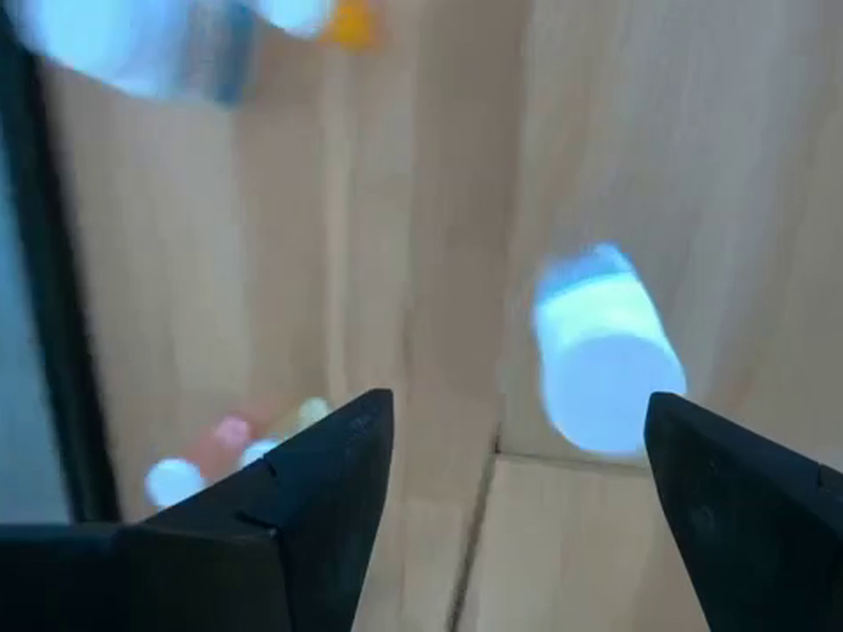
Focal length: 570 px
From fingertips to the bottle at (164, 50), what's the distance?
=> Approx. 20.6 cm
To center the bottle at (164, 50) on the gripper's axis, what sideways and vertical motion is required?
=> Left by 12.8 cm; up by 8.0 cm
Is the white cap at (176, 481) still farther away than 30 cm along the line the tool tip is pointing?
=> No
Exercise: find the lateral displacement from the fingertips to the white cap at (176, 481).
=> Left by 15.8 cm
